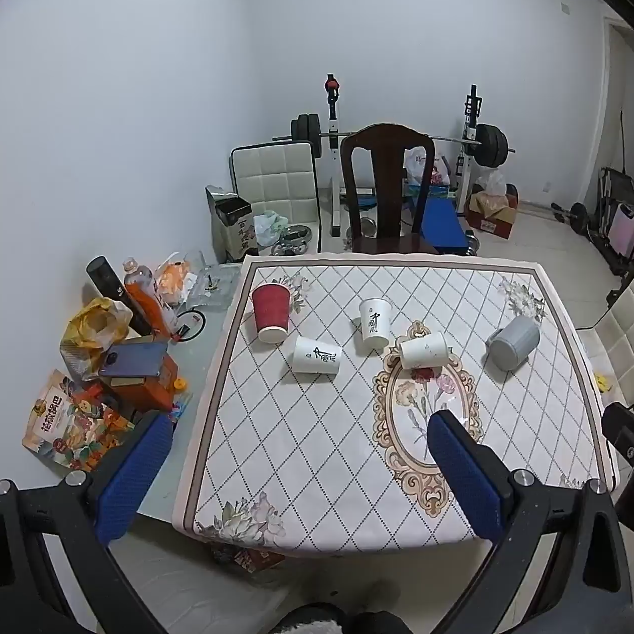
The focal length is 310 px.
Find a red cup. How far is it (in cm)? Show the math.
Location: (271, 313)
Opposite edges: (269, 283), (277, 344)
Apparent span = sqrt((277 - 269)^2 + (344 - 283)^2) = 62 px
True span ≈ 13.6 cm
Distance from the camera = focal length * true span / apparent span = 310 * 13.6 / 62 = 68.0 cm
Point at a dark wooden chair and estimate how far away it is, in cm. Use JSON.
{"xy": [387, 192], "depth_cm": 126.3}
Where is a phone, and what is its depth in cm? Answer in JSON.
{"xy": [133, 358], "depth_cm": 53.3}
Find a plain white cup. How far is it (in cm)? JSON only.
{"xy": [424, 350], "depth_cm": 55.2}
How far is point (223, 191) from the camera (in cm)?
124.0
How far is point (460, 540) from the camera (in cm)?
36.5
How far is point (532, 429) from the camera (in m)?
0.457
